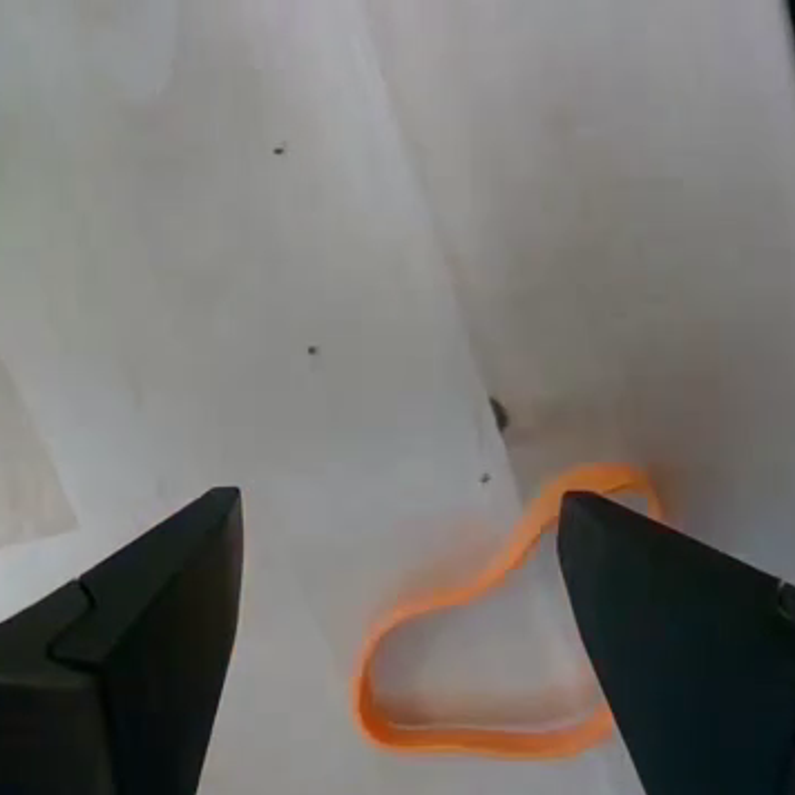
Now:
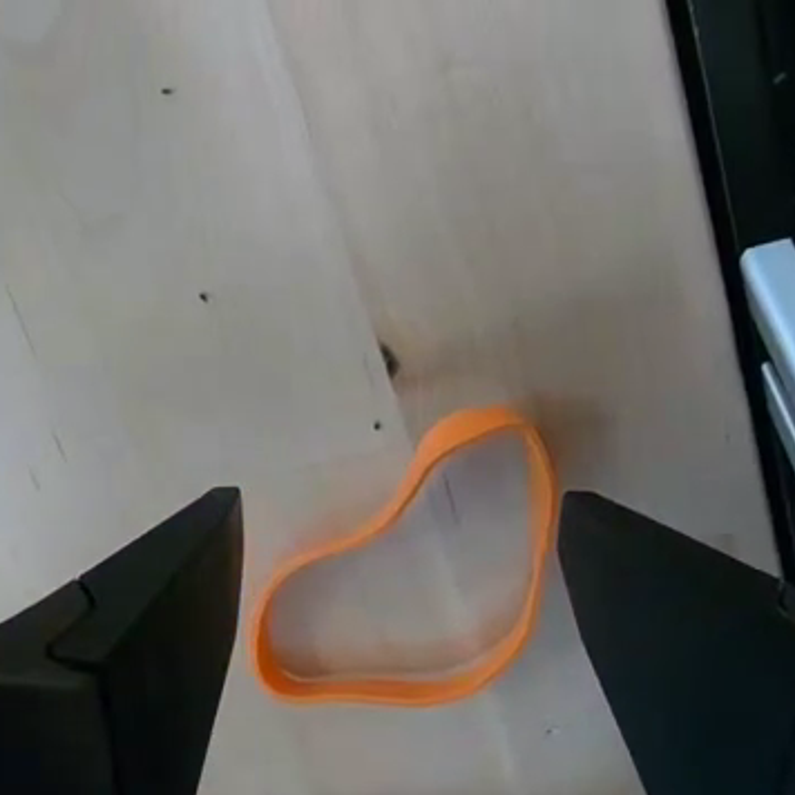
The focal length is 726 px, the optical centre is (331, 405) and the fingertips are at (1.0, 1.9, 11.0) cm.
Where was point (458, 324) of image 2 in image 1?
[573, 381]
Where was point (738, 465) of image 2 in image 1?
out of view
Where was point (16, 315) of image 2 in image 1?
[123, 370]
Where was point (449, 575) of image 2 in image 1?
[557, 630]
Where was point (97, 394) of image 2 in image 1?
[200, 443]
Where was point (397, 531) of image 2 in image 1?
[507, 586]
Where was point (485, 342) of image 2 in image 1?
[601, 399]
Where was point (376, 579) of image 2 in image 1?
[484, 633]
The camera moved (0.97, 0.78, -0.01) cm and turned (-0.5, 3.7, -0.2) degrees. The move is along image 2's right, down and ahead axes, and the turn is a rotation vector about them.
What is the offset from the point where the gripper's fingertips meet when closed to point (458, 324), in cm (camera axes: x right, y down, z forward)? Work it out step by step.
Same point in image 1: (573, 381)
Lens distortion: small
Corrected for the turn = (573, 381) rotated by (0.5, -3.7, 0.2) degrees = (522, 376)
Shift in x = 522 − 458 = 64 px
Pixels from centre = 522 − 331 = 191 px
Depth = (focal length × move right − pixels from centre × move ahead) ÷ shift = (726 × 0.97 − 191 × (-0.01)) ÷ 64 = (704.22 − (-1.91)) ÷ 64 = 706.13 ÷ 64 = 11.0 cm
Right of the camera = (x − centre x) × depth ÷ focal length = (458 − 331) × 11.0 ÷ 726 = 1.9 cm
Down from the camera = (y − centre y) × depth ÷ focal length = (324 − 405) × 11.0 ÷ 726 = -1.2 cm
From the fingertips = (right, down, depth) − fingertips = (1.9, -1.2, 11.0) − (1.0, 1.9, 11.0) = (0.9, -3.1, 0.0) cm
If I closed now, would that point be between the fingertips? no
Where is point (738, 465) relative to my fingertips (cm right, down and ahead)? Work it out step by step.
Same point in image 1: out of view, so can't triangulate
Depth ≈ 10.8 cm
Right of the camera = (x − centre x) × depth ÷ focal length = (738 − 331) × 10.8 ÷ 726 = 6.1 cm
Down from the camera = (y − centre y) × depth ÷ focal length = (465 − 405) × 10.8 ÷ 726 = 0.9 cm
From the fingertips = (right, down, depth) − fingertips = (6.1, 0.9, 10.8) − (1.0, 1.9, 11.0) = (5.1, -1.0, -0.2) cm
If I closed now, would that point be between the fingertips? no
